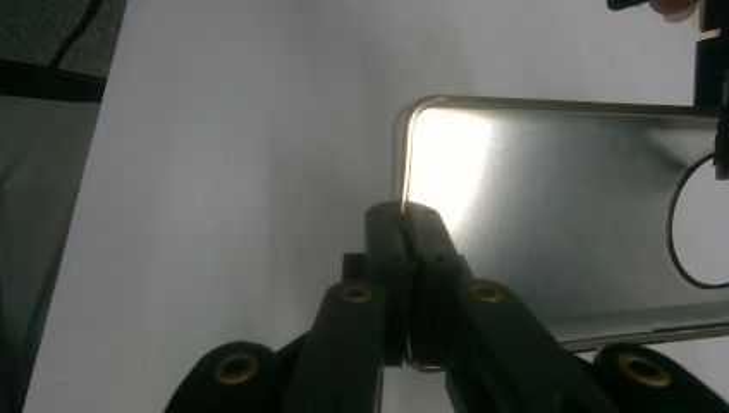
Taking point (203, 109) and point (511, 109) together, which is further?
point (203, 109)

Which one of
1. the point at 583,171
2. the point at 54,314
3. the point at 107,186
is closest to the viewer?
the point at 583,171

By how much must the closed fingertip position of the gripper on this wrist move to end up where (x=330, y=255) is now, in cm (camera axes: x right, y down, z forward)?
(-2.4, 1.6, 6.1)

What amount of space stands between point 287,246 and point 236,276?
0.025 meters

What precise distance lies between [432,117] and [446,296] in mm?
43

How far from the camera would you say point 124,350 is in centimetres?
13.7

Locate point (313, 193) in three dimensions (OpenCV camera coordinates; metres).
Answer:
(-0.025, -0.007, 0.183)

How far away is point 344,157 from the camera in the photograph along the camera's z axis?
196 mm

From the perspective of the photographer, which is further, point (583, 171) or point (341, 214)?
point (341, 214)

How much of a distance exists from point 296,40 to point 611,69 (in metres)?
0.258

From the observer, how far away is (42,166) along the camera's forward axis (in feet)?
0.626

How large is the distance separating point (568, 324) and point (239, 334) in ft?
0.392

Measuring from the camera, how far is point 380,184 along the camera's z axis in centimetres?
19.7

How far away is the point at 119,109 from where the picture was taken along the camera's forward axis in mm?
170

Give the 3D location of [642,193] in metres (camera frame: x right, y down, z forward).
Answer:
(0.083, -0.004, 0.111)

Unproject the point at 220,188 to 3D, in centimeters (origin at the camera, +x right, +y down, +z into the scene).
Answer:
(-6.6, -0.8, 17.1)

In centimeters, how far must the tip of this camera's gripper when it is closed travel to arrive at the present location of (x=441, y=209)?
2.0

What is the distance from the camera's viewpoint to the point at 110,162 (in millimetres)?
160

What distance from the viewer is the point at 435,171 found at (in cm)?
9.5

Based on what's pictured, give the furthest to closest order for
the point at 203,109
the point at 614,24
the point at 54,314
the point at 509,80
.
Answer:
the point at 614,24
the point at 509,80
the point at 203,109
the point at 54,314

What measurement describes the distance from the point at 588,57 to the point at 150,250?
337 millimetres

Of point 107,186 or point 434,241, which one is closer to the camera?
point 434,241

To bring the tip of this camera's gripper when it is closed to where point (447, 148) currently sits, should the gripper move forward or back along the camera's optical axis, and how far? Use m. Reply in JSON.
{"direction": "back", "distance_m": 0.019}

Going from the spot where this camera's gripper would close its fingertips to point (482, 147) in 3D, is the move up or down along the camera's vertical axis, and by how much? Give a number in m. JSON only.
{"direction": "up", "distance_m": 0.022}

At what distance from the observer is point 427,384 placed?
0.531 feet

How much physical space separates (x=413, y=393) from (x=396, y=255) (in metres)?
0.110

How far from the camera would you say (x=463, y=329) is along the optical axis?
65 millimetres
